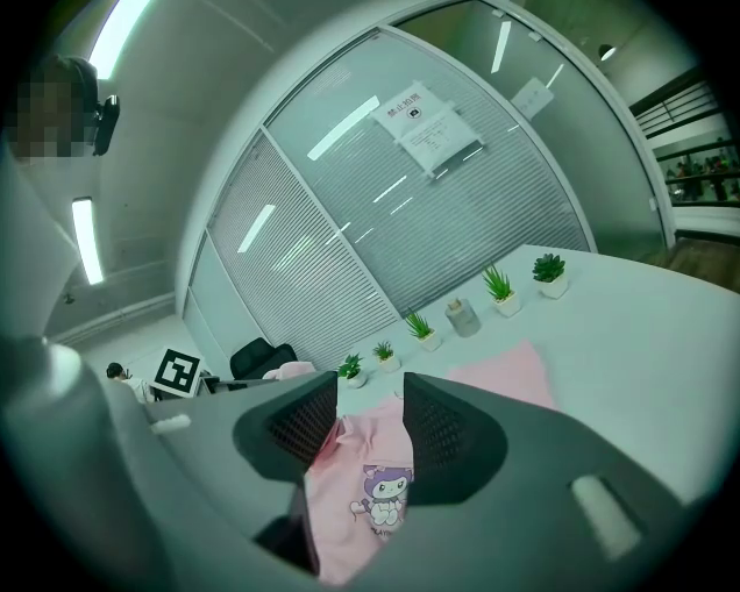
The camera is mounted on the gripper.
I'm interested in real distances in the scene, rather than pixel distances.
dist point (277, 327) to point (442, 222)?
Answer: ~1353 millimeters
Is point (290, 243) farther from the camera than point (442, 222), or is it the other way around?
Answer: Point (290, 243)
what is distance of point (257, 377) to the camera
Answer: ~1070 millimeters
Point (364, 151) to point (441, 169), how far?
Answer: ~401 millimeters
